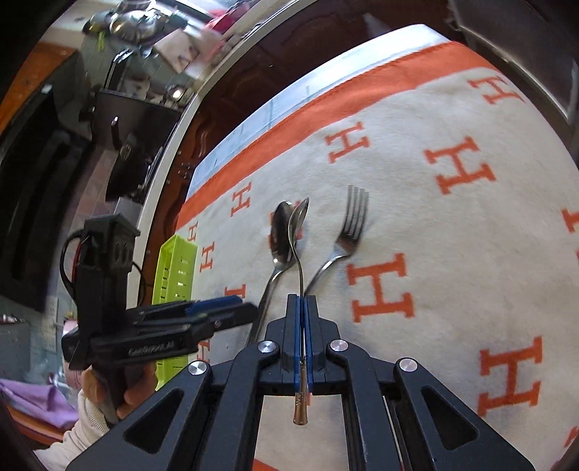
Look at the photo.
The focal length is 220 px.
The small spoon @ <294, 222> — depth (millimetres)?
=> 190mm
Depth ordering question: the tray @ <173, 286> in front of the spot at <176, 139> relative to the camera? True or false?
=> True
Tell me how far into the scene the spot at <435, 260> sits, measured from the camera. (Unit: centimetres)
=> 12cm
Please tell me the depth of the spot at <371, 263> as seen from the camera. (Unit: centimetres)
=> 15cm
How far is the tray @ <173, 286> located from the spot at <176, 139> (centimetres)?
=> 59cm
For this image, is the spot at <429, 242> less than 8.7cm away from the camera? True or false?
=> False
